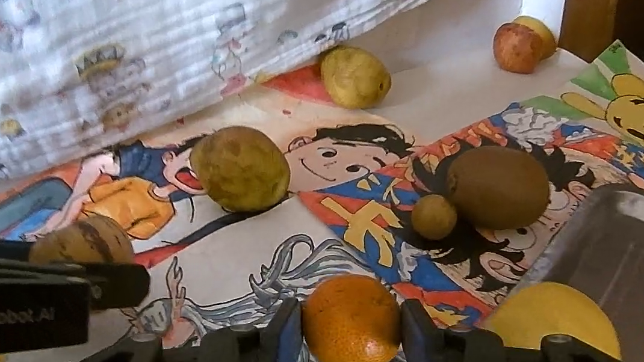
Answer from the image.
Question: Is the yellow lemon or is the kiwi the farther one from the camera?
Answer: the kiwi

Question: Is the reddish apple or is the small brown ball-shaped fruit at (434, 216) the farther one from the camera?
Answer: the reddish apple

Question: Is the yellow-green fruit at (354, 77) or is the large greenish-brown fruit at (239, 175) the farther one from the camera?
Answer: the yellow-green fruit

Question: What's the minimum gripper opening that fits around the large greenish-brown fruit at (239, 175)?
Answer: 2.1 inches

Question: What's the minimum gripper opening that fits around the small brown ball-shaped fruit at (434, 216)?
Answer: 1.1 inches

